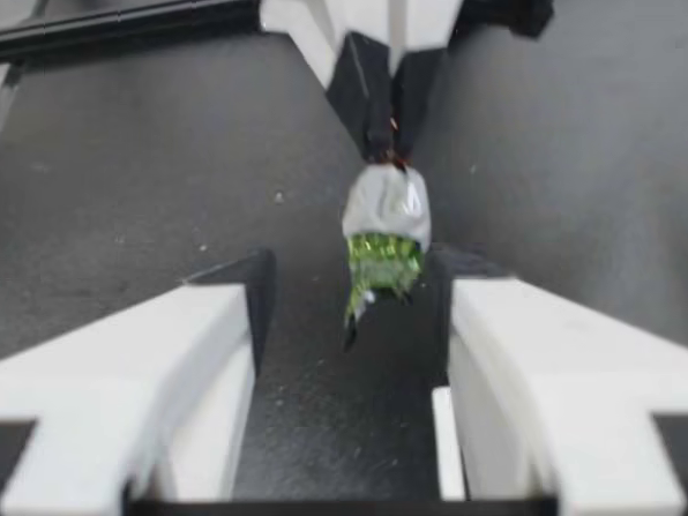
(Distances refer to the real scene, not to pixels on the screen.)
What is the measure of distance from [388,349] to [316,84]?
0.754 feet

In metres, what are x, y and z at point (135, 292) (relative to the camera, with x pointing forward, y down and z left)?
(0.436, 0.021, 0.124)

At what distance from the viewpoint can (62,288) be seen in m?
0.448

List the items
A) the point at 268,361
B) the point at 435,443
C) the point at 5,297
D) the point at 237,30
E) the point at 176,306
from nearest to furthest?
1. the point at 176,306
2. the point at 435,443
3. the point at 268,361
4. the point at 5,297
5. the point at 237,30

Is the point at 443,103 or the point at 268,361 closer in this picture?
the point at 268,361

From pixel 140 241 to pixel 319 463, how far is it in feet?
0.640

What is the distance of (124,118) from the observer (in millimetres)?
545

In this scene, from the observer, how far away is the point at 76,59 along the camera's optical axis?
0.605 m

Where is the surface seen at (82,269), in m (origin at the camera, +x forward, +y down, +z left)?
(0.455, 0.007, 0.162)

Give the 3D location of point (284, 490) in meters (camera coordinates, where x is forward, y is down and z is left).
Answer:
(0.343, 0.109, 0.028)

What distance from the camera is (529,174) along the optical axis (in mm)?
442

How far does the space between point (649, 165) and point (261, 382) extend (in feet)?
0.838

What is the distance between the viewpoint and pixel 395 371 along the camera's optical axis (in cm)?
37.4

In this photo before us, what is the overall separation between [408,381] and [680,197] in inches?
7.39

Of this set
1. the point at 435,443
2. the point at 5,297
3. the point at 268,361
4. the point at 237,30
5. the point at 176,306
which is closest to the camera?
the point at 176,306

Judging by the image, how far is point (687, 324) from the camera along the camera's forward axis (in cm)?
36.3

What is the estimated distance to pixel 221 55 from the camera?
22.51 inches

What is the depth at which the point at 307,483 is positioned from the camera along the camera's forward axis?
0.343m

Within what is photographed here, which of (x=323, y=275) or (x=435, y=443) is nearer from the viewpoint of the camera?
(x=435, y=443)

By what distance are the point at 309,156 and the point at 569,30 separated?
8.11 inches

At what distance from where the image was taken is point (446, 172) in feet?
1.492

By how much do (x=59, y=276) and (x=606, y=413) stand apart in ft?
1.444

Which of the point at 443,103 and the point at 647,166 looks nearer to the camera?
the point at 647,166
